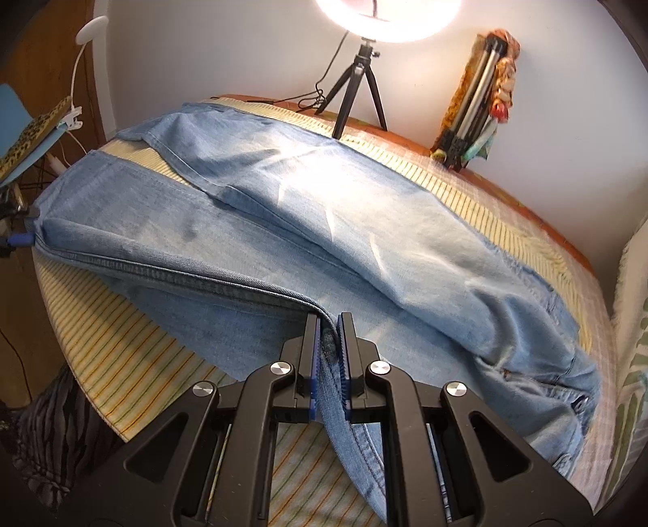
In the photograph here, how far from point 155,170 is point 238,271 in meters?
0.237

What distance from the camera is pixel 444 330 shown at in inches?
7.54

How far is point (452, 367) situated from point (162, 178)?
1.314ft

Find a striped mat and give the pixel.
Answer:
(121, 364)

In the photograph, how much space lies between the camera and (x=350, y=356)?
0.280 ft

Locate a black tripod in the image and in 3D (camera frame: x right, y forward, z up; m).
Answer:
(349,97), at (0.043, 0.387, 0.306)

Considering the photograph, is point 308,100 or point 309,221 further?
point 308,100

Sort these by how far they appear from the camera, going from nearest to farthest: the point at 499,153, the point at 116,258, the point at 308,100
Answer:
the point at 116,258
the point at 499,153
the point at 308,100

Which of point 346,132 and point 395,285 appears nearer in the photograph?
point 395,285

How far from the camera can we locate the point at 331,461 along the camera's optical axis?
5.03 inches

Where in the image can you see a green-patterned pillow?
[632,364]

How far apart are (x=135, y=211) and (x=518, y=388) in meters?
0.437

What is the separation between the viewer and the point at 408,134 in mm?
499

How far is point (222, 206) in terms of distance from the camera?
0.254 metres

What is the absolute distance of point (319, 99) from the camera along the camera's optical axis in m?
0.495

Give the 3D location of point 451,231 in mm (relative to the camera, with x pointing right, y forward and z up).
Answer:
(143, 256, 34)

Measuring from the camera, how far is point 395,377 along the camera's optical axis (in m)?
0.071

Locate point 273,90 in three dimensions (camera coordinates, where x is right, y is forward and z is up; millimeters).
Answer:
(-140, 540, 461)

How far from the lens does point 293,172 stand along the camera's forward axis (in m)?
0.290

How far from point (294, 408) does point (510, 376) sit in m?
0.204
